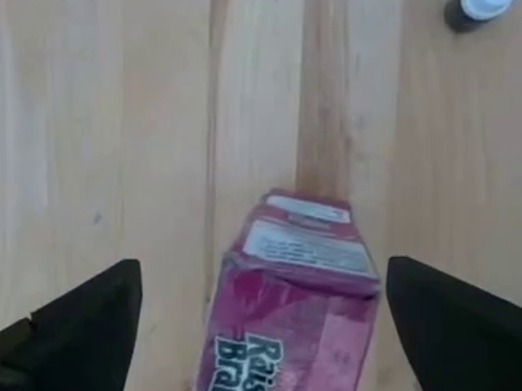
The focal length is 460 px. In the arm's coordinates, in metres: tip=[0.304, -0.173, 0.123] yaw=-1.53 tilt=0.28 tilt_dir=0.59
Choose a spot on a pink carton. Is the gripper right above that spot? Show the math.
Pink carton: pixel (289, 315)
Where the gripper would land: (264, 258)
Error right in the picture: about 0.007 m
Error up in the picture: about -0.015 m
Picture right, in the arm's axes = (cos(yaw), sin(yaw)) = (cos(-1.53), sin(-1.53)) = (0.041, -0.999)
Picture up, in the arm's axes = (-sin(yaw), cos(yaw)) = (0.999, 0.041)
Move = error right * picture right + error up * picture up = 0.007 * (0.041, -0.999) + (-0.015) * (0.999, 0.041) = (-0.015, -0.008) m
New position = tip + move = (0.304, -0.173) + (-0.015, -0.008) = (0.289, -0.181) m
Length of the move = sqrt((-0.015)^2 + (-0.008)^2) = 0.017 m
Lined up (within 0.02 m)? 0.017 < 0.02, so yes
